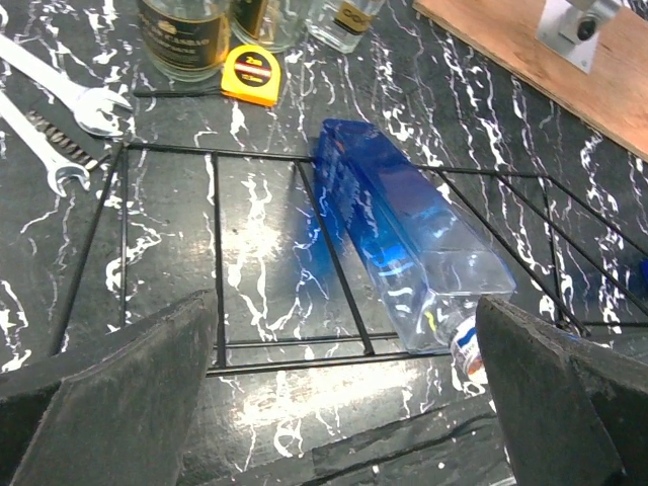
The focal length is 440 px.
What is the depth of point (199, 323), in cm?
13.3
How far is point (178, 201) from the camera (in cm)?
42.7
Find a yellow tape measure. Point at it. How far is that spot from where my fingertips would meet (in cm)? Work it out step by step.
Where the fingertips would meet: pixel (344, 299), depth ≈ 14.9 cm
Yellow tape measure: pixel (251, 75), depth ≈ 44.9 cm
Ahead = object depth - fingertip depth = 44.9 - 14.9 = 30.0 cm
Right of the fingertips ≈ -10.0 cm
Down from the fingertips ≈ -19.4 cm
Total distance = √(ahead² + right² + down²) = √(30.0² + (-10.0)² + (-19.4)²) = 37.1 cm
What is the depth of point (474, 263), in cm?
26.0
